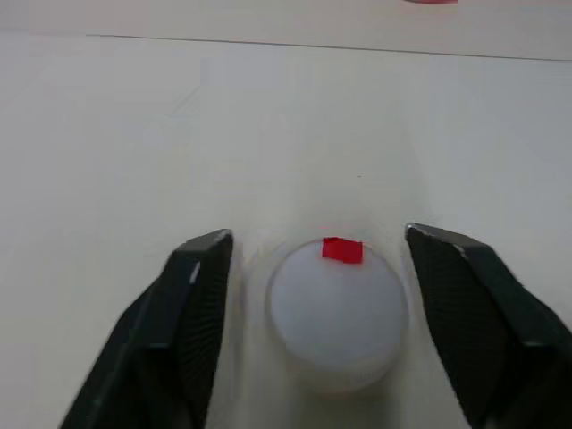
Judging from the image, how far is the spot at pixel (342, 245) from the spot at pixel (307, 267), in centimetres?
roughly 1.2 centimetres
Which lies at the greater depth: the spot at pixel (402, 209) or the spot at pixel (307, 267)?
the spot at pixel (402, 209)
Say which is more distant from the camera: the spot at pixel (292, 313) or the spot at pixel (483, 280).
the spot at pixel (292, 313)
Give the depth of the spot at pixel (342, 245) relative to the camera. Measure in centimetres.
roughly 9.8 centimetres
